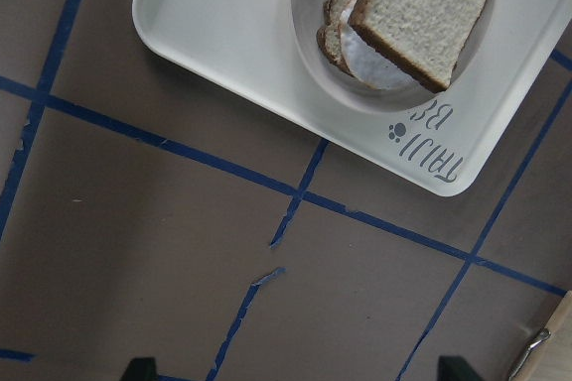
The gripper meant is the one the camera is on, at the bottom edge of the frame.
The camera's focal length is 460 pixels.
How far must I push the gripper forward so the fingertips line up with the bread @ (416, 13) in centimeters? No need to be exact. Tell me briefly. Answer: 24cm in the pointing direction.
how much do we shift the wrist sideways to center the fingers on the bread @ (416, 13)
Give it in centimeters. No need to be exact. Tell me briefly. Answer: Just about 12cm to the right.
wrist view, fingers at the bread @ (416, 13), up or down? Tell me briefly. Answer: Up, toward the bread @ (416, 13).
